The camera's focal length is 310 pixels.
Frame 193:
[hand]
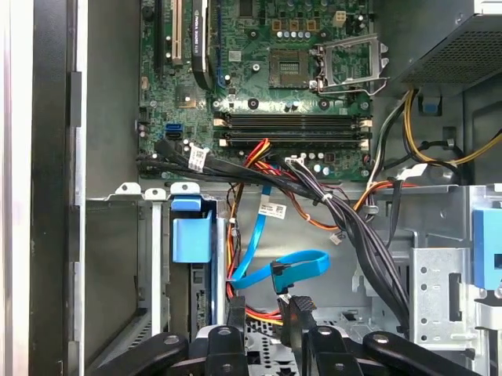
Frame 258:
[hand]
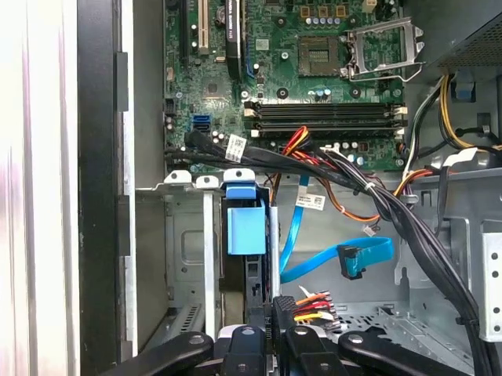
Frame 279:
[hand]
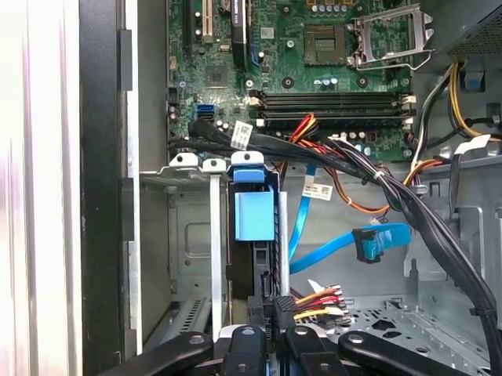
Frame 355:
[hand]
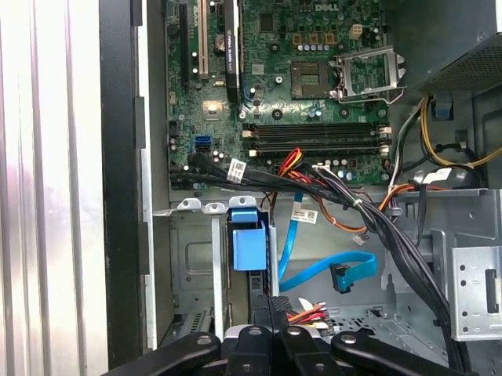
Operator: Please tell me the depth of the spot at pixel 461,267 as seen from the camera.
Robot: 201 mm
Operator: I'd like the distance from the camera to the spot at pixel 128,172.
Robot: 183 mm
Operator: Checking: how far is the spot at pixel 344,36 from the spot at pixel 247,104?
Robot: 134 mm
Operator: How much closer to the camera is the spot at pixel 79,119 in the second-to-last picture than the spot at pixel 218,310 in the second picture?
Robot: 28 mm
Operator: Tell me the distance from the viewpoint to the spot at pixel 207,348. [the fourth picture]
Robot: 101 mm
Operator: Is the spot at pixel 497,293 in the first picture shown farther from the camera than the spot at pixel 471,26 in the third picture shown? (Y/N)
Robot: N
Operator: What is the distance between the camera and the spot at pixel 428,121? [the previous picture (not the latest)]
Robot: 311 mm
